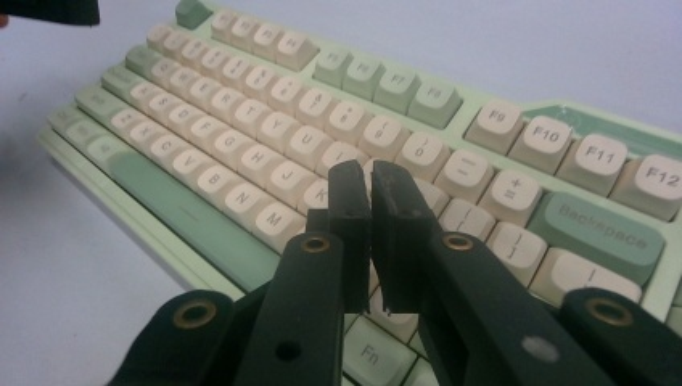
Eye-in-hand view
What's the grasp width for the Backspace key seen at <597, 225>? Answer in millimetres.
17 millimetres
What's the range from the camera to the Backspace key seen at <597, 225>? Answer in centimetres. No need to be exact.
11 centimetres
